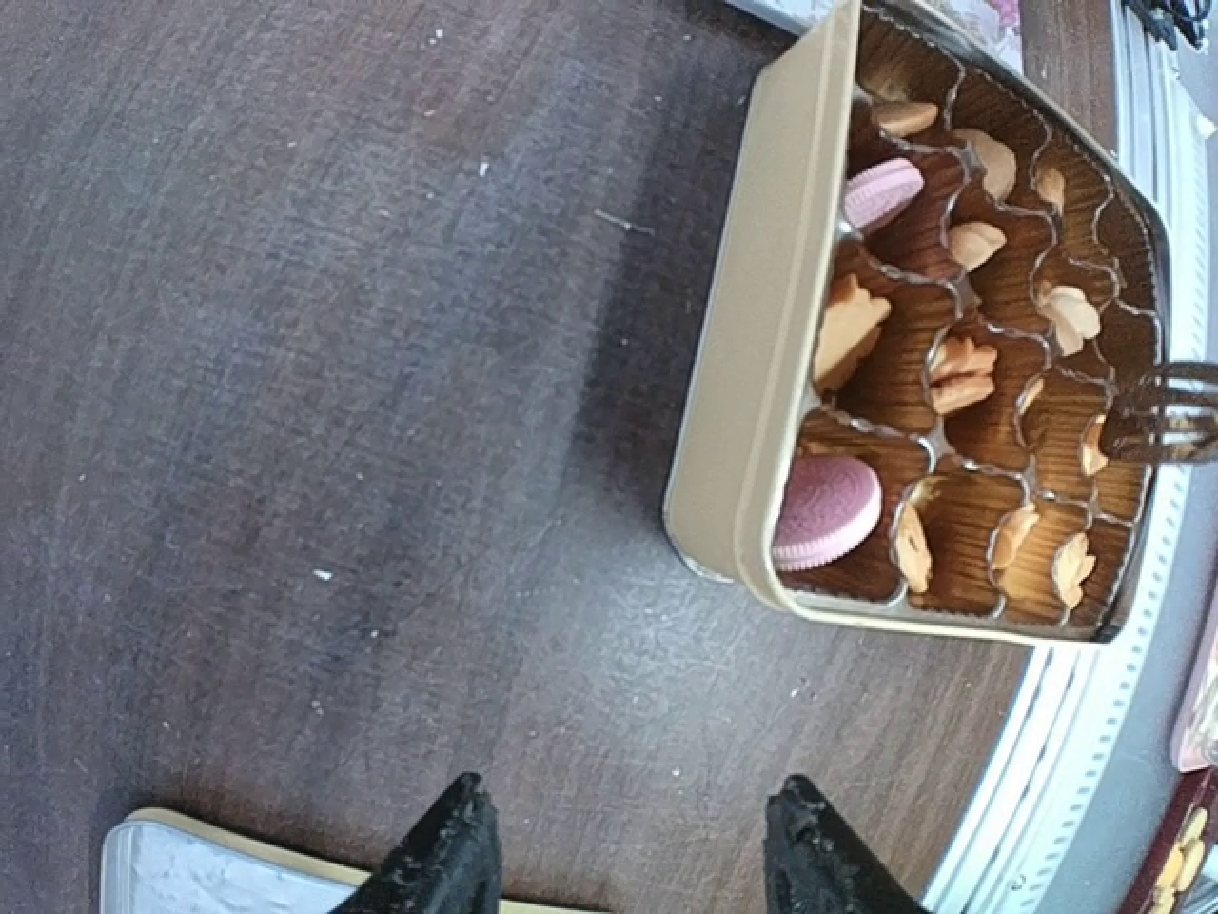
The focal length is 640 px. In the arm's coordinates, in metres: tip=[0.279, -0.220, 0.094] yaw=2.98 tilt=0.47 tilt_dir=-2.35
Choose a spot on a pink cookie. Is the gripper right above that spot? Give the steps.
Pink cookie: pixel (830, 503)
Spot straight below the gripper: (543, 647)
Error right in the image ≈ 0.068 m
Error up in the image ≈ 0.043 m
Image right, in the arm's axes = (cos(yaw), sin(yaw)) = (cos(2.98), sin(2.98)) = (-0.987, 0.161)
Image up, in the arm's axes = (-sin(yaw), cos(yaw)) = (-0.161, -0.987)
Move = error right × image right + error up × image up = 0.068 × (-0.987, 0.161) + 0.043 × (-0.161, -0.987) = (-0.074, -0.031) m
Target = tip + move = (0.279, -0.220) + (-0.074, -0.031) = (0.205, -0.251) m
Length of the move = √((-0.074)² + (-0.031)²) = 0.080 m
Lined up (within 0.02 m)? 0.080 ≥ 0.02, so no
